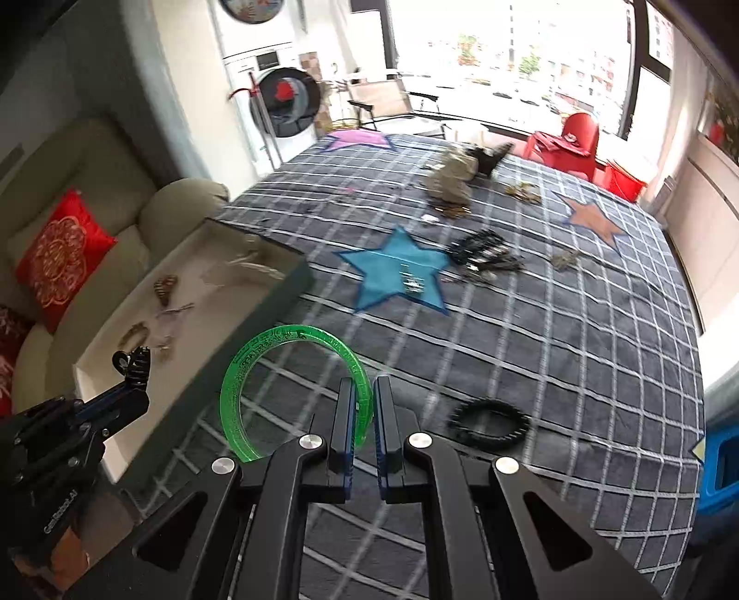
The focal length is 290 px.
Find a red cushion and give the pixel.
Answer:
(60, 259)

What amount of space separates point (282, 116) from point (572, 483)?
2020 millimetres

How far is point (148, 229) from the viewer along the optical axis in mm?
590

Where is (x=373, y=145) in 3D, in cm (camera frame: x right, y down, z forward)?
(2.5, -34.3, 50.2)

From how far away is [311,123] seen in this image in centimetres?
158.0

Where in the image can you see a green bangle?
[259, 377]

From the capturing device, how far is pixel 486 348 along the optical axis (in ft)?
0.734

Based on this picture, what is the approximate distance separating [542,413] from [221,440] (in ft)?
0.861

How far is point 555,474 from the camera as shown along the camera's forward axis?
6.00 inches

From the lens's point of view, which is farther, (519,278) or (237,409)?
(519,278)

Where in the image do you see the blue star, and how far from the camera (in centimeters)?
[411, 281], 27.4 centimeters

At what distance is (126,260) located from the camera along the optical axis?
534 millimetres

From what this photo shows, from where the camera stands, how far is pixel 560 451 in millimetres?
162

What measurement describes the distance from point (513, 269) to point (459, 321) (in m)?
0.098

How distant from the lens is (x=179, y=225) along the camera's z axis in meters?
0.549

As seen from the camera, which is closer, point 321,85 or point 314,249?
point 314,249

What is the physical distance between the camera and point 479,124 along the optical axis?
1.524 meters

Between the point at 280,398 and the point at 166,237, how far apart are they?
56.8cm

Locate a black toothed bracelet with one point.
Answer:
(490, 417)

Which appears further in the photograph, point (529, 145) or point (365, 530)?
point (529, 145)

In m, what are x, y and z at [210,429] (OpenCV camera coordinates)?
(-0.130, 0.098, 0.206)

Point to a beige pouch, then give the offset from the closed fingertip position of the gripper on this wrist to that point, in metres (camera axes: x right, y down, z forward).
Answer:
[455,185], offset (0.122, -0.208, 0.203)
